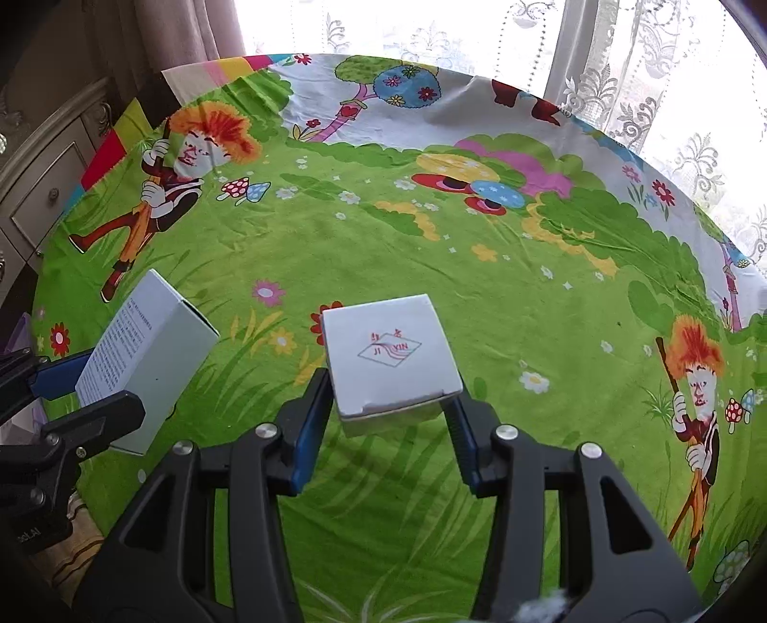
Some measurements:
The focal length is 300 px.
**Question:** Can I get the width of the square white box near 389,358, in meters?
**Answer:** Approximately 0.040 meters

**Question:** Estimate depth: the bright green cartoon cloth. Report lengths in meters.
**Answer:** Approximately 0.263 meters

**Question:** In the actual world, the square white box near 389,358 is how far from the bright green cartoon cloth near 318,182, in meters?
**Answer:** Approximately 0.223 meters

